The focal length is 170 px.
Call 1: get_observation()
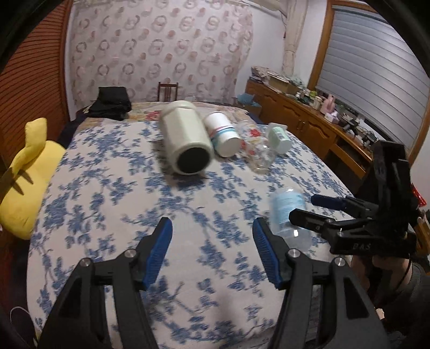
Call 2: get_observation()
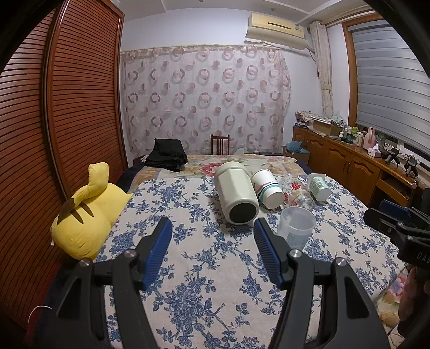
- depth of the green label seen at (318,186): 0.38 m
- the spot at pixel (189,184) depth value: 0.48 m
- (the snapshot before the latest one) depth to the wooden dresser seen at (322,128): 1.16 m
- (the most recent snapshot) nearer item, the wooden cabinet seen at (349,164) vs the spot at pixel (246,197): the spot at pixel (246,197)
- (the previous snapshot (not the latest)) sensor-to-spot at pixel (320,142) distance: 1.20 m
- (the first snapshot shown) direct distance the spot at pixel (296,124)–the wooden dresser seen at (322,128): 0.31 m
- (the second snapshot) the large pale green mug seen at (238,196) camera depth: 0.30 m
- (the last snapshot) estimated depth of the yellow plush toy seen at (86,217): 0.45 m
